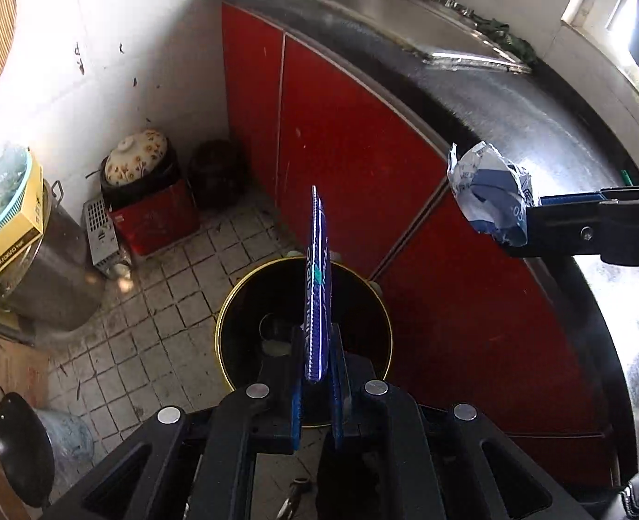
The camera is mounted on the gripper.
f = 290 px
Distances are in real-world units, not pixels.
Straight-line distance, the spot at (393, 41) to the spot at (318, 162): 30.1 cm.
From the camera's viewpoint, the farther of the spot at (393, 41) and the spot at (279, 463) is the spot at (279, 463).
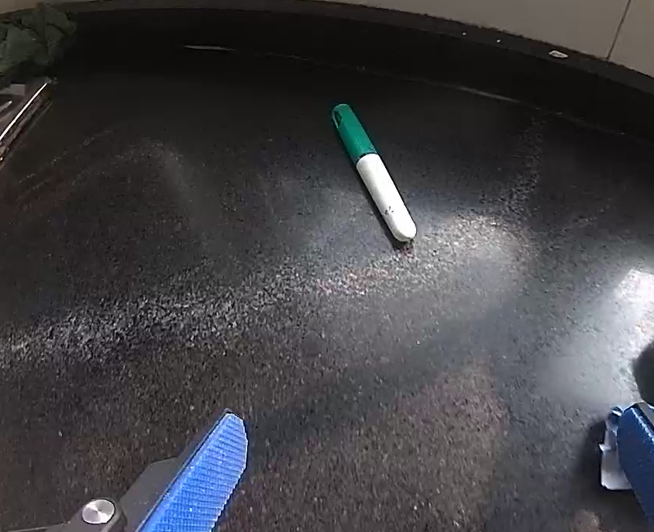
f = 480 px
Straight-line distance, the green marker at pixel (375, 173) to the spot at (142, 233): 13.7 cm.
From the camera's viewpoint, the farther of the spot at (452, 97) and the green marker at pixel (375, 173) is the spot at (452, 97).
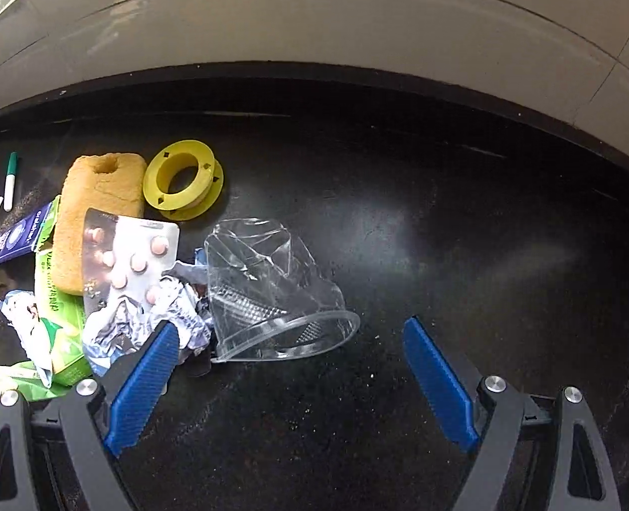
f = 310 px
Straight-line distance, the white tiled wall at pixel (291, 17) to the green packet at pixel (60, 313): 23.7 cm.
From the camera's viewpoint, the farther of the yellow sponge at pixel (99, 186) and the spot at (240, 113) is the spot at (240, 113).
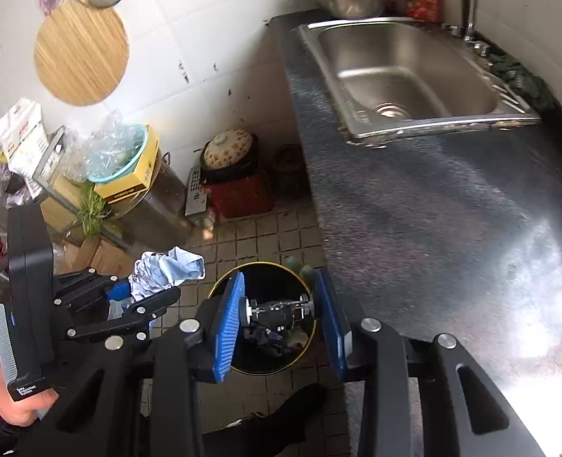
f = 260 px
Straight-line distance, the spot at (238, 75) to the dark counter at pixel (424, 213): 89.7 cm.
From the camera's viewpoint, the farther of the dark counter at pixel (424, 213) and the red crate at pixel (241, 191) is the red crate.
